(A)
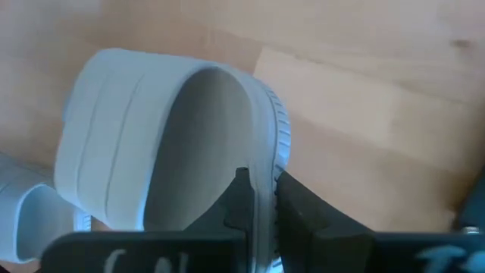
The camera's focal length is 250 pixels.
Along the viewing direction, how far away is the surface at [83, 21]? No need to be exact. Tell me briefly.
Depth: 259 mm.
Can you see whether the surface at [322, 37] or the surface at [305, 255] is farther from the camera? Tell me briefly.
Probably the surface at [322, 37].
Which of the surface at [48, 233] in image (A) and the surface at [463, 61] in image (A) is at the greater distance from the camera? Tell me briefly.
The surface at [48, 233] in image (A), it's more distant.
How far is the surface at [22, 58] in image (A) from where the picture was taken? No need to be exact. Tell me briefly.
290 mm or so.
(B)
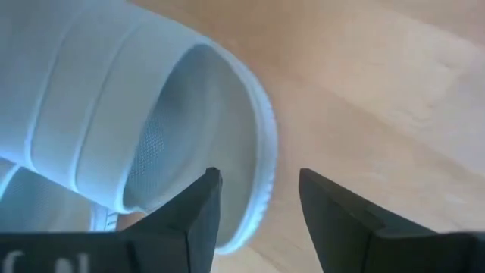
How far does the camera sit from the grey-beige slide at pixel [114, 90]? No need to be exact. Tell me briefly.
About 97 mm.
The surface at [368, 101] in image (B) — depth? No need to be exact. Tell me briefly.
Around 118 mm.
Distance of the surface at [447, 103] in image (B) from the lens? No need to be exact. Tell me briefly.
Its depth is about 107 mm.
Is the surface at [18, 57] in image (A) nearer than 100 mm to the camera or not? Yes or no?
No
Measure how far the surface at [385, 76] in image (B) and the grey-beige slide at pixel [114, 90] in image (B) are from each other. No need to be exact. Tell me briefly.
~120 mm
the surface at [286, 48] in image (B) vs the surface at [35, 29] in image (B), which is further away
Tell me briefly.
I think the surface at [286, 48] in image (B).
